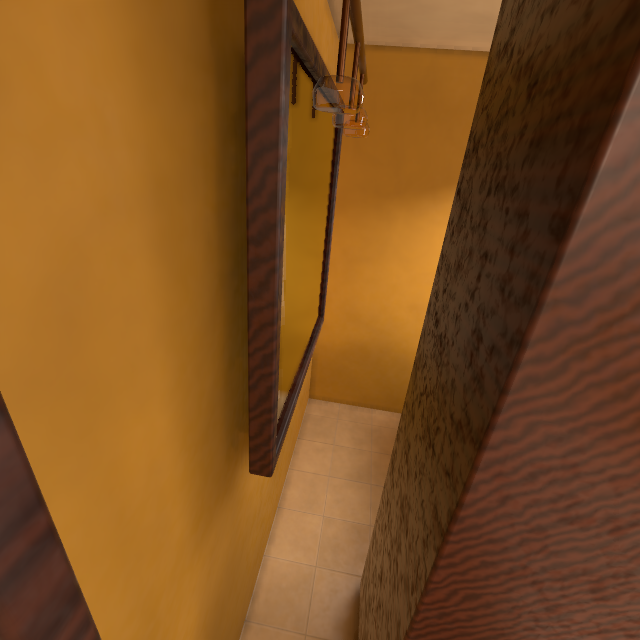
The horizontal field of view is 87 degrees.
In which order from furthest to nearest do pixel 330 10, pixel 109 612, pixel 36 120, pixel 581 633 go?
pixel 330 10, pixel 581 633, pixel 109 612, pixel 36 120

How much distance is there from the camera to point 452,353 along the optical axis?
0.762m

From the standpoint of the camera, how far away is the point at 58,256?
1.153ft

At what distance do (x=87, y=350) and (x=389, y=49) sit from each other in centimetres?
238.2

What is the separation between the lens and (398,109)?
2098 millimetres

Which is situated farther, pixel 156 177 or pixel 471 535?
pixel 471 535

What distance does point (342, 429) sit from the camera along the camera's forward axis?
2.824m

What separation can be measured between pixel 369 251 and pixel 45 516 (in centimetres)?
243.9

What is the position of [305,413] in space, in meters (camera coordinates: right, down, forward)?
(-0.129, 0.832, 2.963)

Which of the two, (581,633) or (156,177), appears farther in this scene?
(581,633)

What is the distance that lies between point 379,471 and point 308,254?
6.396 feet

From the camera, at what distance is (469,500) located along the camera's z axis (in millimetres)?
592

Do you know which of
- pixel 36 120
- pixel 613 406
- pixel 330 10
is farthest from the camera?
pixel 330 10

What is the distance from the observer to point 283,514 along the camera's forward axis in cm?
210.8

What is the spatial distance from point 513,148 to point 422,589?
91.7 cm

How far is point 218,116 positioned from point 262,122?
0.138m

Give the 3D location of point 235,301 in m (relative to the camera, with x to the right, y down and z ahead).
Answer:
(-0.225, -0.049, 0.885)

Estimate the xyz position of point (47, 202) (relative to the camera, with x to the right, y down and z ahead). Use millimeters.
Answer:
(-271, -117, 331)

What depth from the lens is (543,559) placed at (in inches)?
24.65

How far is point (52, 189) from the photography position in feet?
1.097

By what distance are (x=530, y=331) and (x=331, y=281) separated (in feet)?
7.284

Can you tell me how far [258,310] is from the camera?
0.729m

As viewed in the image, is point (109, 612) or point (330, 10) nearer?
point (109, 612)
